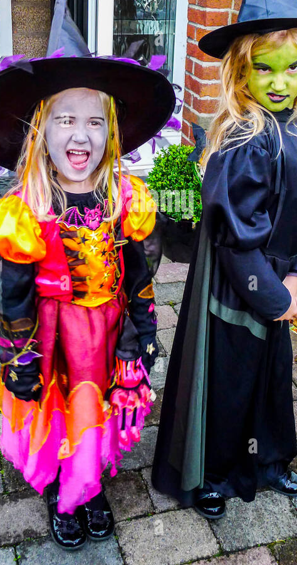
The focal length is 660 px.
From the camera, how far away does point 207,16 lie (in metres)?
3.90

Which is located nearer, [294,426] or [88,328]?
[88,328]

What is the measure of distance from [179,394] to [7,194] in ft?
2.89

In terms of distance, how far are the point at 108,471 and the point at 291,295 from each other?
1.00 m

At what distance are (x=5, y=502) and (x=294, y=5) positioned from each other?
1883 mm

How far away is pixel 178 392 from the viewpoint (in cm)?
226

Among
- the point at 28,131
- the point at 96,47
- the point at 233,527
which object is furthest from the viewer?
the point at 96,47

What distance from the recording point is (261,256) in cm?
198

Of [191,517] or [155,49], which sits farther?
[155,49]

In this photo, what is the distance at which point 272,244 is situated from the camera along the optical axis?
2.06 metres

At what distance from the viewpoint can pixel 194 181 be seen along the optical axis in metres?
3.65

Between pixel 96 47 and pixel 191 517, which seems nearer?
pixel 191 517

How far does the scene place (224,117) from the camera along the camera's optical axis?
2042 millimetres

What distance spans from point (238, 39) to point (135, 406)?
1.21 m

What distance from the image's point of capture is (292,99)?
2.02 m

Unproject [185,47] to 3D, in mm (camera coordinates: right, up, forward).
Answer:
(255, 1605, 4416)

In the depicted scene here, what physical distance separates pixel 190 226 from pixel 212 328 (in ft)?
5.25

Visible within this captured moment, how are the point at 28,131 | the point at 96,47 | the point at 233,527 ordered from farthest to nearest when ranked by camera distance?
the point at 96,47, the point at 233,527, the point at 28,131

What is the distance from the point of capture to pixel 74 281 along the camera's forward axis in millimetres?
2010

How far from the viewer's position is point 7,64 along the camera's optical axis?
1.77 m

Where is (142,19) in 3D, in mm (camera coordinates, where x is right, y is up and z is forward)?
(-42, 1817, 4440)

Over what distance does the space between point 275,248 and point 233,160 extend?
0.32m

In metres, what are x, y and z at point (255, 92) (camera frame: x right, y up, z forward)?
(0.33, 0.58, 1.99)
